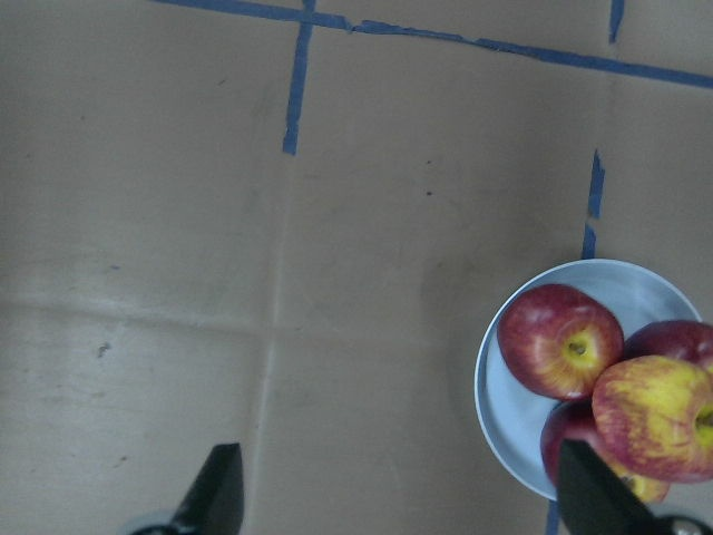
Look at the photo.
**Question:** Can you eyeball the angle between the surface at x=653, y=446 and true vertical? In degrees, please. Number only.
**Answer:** 52

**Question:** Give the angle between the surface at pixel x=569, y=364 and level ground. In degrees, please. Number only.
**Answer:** 5

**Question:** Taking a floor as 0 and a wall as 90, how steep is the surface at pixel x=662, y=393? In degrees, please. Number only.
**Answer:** 27

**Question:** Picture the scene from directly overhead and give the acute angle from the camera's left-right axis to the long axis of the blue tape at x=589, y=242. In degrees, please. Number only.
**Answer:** 90

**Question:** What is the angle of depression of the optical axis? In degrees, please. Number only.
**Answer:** 88

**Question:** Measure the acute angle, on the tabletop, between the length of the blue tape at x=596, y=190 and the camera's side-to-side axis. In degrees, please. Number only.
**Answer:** 84

